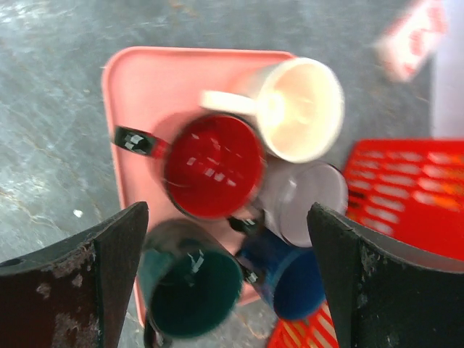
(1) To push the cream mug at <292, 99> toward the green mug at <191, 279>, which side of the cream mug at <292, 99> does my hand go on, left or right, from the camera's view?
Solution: Right
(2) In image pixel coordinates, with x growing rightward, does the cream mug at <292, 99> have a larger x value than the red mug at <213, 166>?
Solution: Yes
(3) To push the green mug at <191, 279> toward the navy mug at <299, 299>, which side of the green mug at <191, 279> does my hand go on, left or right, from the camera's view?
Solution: Left
